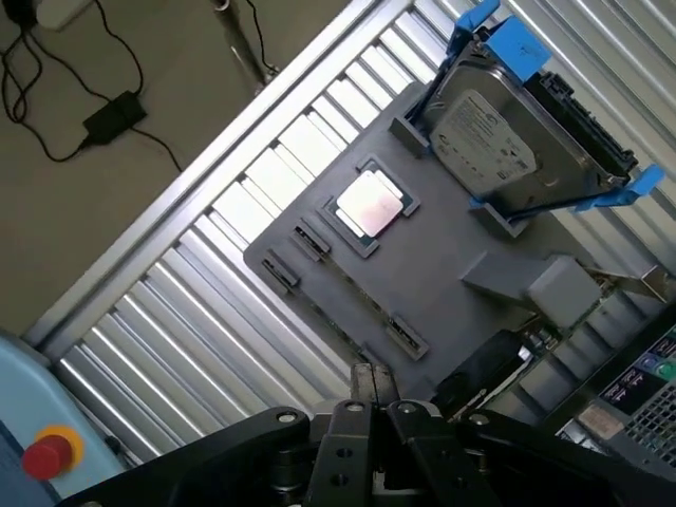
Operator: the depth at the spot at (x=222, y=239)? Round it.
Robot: approx. 14 inches
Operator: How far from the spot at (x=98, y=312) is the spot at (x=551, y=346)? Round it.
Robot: approx. 14 inches
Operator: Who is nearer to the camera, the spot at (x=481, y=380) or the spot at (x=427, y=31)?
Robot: the spot at (x=481, y=380)
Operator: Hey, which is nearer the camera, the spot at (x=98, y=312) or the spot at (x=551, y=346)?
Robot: the spot at (x=551, y=346)
